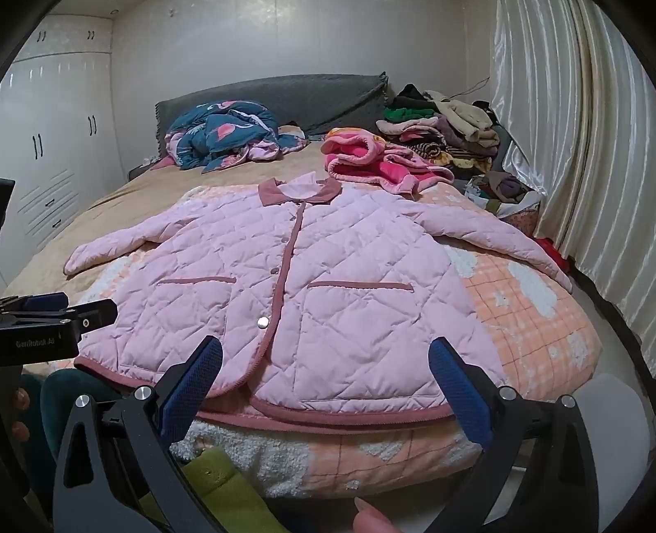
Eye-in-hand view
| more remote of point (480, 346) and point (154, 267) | point (154, 267) |
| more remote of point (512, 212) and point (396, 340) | point (512, 212) |
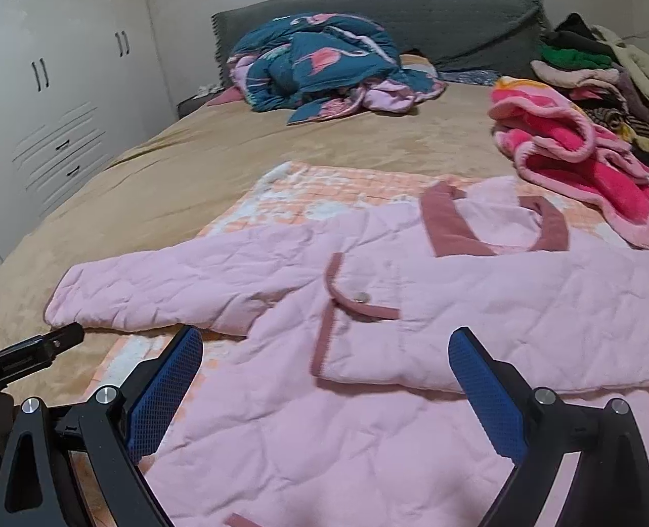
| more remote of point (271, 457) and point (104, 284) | point (104, 284) |
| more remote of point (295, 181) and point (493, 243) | point (295, 181) |
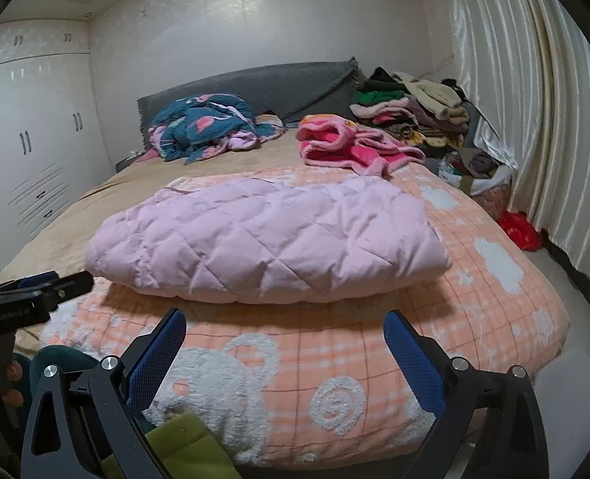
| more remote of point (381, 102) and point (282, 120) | point (282, 120) |
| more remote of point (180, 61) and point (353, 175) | point (180, 61) |
